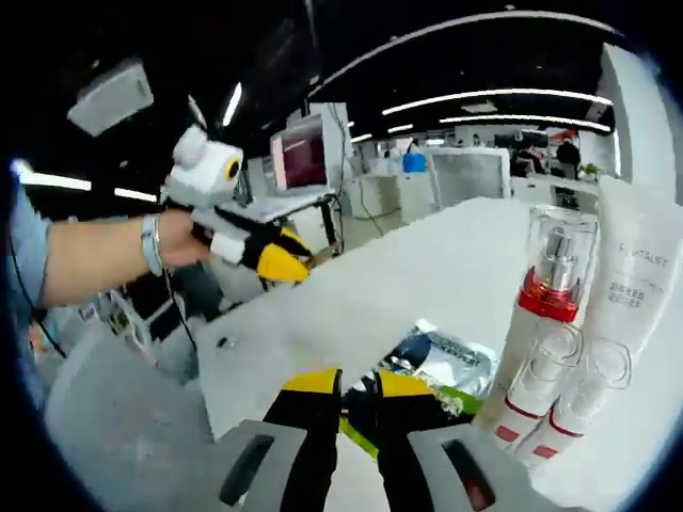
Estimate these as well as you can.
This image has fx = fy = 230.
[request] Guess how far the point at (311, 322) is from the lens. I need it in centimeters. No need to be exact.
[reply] 31
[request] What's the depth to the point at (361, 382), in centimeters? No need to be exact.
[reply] 20
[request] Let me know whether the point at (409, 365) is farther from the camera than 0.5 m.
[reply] no
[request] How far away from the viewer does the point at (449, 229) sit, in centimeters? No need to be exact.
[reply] 56
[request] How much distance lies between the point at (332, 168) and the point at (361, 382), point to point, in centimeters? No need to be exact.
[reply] 57
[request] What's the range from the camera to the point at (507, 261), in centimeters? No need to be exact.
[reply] 36
